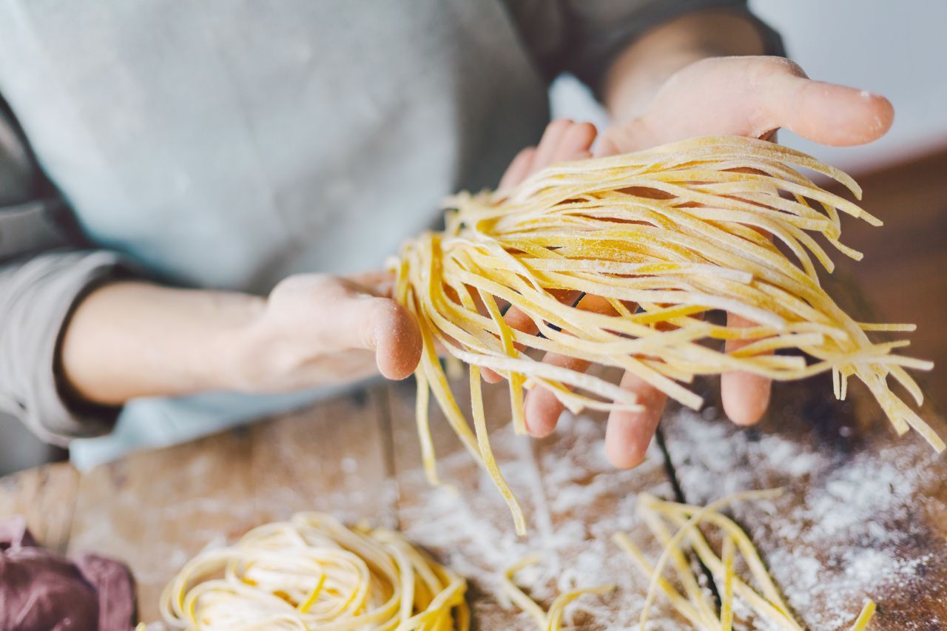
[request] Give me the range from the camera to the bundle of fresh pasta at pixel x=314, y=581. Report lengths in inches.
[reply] about 15.4 inches
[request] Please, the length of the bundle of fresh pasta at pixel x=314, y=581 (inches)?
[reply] about 4.7 inches
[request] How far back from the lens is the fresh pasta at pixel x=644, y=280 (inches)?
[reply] about 13.2 inches
